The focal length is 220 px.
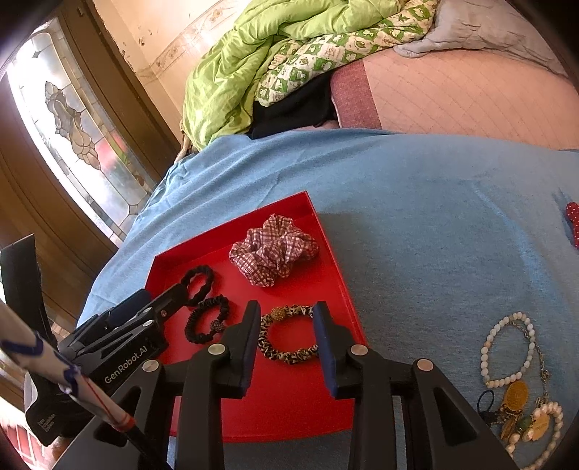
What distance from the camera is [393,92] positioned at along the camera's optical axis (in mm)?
321

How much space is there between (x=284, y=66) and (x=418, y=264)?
51.3 centimetres

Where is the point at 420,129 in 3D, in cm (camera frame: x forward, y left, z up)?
(34.0, -27.2, 24.1)

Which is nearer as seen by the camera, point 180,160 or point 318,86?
point 318,86

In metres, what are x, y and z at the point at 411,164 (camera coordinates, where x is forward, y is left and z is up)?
(0.272, -0.185, 0.125)

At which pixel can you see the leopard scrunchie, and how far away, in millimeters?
(287, 334), 179 millimeters

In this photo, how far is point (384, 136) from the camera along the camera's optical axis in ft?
1.182

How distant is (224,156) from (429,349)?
0.578m

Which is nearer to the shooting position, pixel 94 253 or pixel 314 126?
pixel 314 126

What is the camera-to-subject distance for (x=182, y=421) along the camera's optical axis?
0.138 feet

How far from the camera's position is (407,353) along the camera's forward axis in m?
0.132

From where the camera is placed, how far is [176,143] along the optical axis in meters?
0.956

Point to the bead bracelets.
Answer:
(506,352)

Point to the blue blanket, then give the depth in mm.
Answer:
[416,217], 209 mm

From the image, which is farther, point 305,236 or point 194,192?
point 194,192

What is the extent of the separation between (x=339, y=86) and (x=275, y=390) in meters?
0.540

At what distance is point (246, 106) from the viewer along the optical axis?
1.700ft

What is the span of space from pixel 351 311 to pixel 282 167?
0.317 m

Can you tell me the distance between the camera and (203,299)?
240 mm

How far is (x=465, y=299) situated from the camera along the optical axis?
0.438ft
